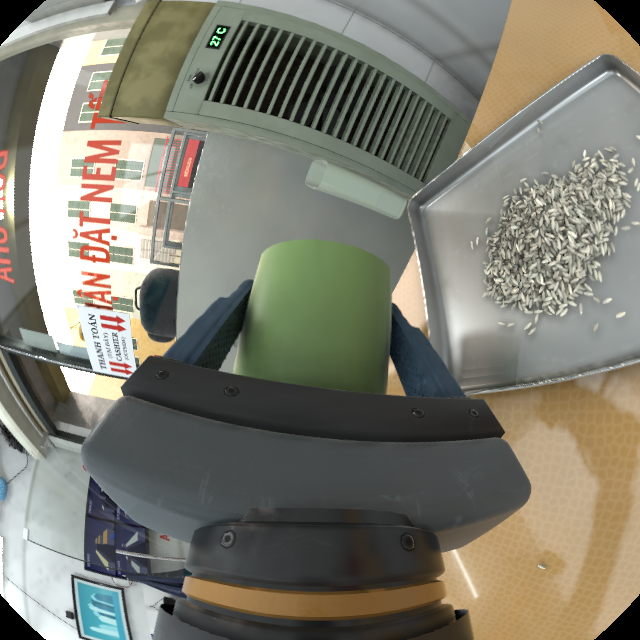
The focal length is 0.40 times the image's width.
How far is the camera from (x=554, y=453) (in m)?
0.112

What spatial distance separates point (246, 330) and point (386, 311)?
87mm

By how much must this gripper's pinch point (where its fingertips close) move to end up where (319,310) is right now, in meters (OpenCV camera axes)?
(0.000, 0.008, -0.076)

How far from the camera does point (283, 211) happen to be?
3.018 feet

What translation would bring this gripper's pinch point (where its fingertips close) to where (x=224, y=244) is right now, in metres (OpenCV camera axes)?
(-0.379, -0.287, 0.722)

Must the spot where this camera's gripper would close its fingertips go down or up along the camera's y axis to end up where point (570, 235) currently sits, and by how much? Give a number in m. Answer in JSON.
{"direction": "up", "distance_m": 0.046}

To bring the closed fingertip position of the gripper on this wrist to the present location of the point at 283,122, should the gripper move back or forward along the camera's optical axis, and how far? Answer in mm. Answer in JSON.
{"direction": "forward", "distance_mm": 276}

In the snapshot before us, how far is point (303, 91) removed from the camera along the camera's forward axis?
1.450 ft

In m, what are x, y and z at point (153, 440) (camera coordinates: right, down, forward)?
(-0.040, 0.029, 0.047)

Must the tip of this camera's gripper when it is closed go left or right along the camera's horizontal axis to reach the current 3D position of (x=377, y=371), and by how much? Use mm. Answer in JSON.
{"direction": "right", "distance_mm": 33}

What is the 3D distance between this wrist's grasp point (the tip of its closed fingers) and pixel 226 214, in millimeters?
839

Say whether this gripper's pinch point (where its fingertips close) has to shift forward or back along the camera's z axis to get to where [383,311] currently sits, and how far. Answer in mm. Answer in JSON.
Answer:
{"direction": "back", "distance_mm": 57}

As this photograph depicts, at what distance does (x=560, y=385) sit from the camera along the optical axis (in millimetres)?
123

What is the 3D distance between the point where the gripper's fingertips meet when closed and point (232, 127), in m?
0.557

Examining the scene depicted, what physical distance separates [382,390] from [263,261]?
0.362 feet

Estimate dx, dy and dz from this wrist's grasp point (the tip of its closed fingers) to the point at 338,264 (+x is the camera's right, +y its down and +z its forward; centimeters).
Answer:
(1.1, -1.8, -6.9)

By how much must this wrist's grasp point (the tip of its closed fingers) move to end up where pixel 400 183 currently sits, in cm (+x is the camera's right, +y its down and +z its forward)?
(24.2, -39.6, 45.2)

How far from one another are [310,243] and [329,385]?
0.079 meters

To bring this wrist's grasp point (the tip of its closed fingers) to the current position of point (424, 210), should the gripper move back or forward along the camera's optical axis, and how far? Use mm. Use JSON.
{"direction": "forward", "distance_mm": 70}

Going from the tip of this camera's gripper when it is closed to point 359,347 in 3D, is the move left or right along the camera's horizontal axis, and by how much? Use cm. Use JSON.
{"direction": "right", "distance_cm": 2.2}
